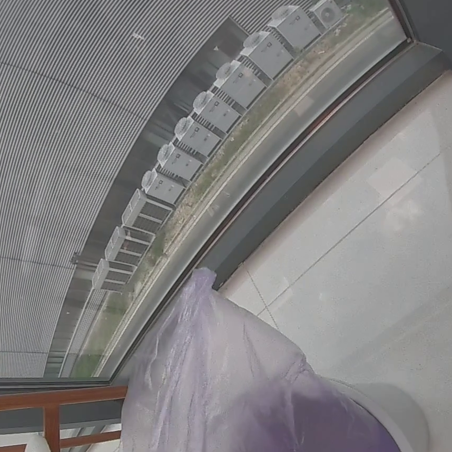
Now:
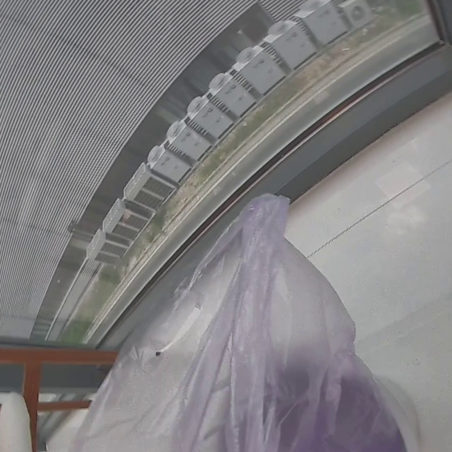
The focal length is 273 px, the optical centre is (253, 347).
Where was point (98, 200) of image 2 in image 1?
[97, 230]
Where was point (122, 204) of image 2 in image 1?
[121, 231]
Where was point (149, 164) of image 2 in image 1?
[143, 189]
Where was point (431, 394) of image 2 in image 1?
[439, 395]
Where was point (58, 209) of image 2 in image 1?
[60, 243]
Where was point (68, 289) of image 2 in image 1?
[77, 321]
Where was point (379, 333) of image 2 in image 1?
[383, 338]
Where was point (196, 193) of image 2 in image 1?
[193, 212]
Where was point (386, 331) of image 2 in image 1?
[390, 335]
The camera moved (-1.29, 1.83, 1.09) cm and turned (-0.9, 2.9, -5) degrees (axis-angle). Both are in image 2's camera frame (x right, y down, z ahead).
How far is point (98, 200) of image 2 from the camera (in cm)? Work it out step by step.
Same point in image 1: (97, 230)
Lens distortion: too large to triangulate
Estimated depth ~ 48.7 cm
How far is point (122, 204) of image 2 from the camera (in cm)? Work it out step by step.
Same point in image 1: (121, 231)
Lens distortion: too large to triangulate
Estimated depth ~ 52.1 cm
